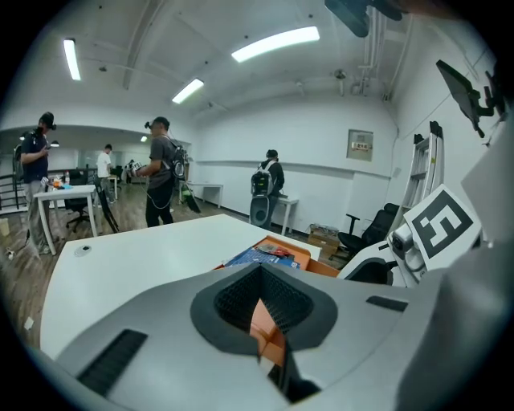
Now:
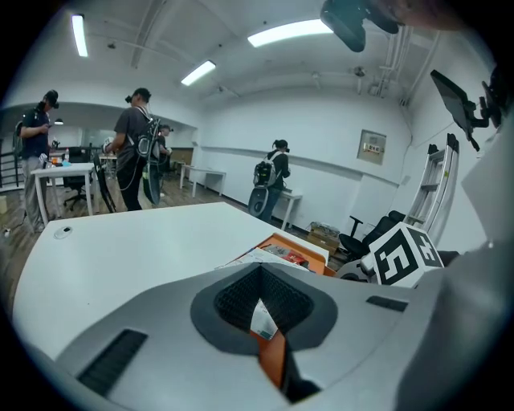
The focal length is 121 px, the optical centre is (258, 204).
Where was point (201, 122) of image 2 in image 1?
[194, 137]
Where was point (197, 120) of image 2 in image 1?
[190, 136]
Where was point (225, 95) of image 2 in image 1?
[215, 110]
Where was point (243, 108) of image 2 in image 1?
[233, 121]
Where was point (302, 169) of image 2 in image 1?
[295, 174]
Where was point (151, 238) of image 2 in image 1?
[165, 250]
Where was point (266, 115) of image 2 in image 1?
[255, 126]
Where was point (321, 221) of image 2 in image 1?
[320, 223]
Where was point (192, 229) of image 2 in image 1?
[198, 239]
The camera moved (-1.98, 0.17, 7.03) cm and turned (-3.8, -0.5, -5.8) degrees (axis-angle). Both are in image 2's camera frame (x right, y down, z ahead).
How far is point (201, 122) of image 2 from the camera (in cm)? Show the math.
Match in image 1: (194, 137)
Lens distortion: too large to triangulate
Depth by eye ~ 362.7 cm
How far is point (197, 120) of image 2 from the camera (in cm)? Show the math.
Match in image 1: (190, 136)
Lens distortion: too large to triangulate
Depth by eye ~ 349.3 cm
